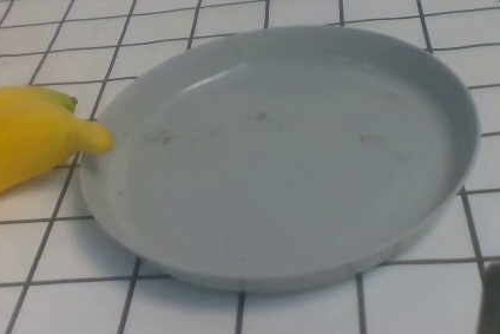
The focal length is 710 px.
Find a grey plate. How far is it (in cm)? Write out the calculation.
Pixel: (278, 158)
Edges: (83, 194), (478, 125)
Apparent size = √((478 − 83)² + (194 − 125)²) = 401 px
Physical size ≈ 18.6 cm
Distance = focal length × physical size ÷ apparent size = 710 × 18.6 ÷ 401 = 32.9 cm
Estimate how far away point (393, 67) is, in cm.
38.6
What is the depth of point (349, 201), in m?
0.324
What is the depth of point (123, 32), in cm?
48.6
